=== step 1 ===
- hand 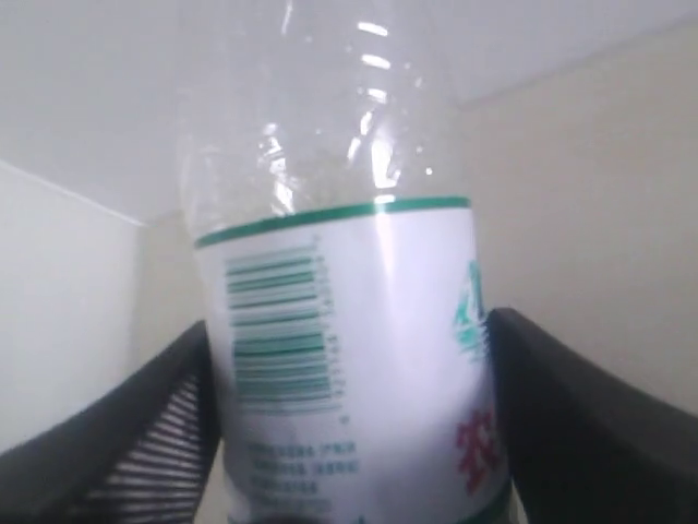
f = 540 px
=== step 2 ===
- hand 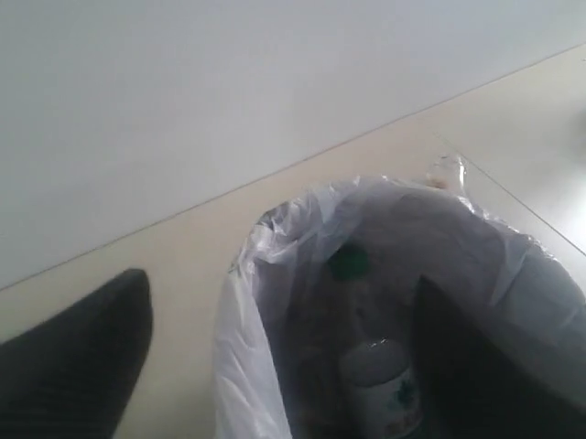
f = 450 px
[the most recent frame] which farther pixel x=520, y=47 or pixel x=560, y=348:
Pixel x=520, y=47
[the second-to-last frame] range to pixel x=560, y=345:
10 centimetres
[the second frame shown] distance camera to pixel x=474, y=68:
79 centimetres
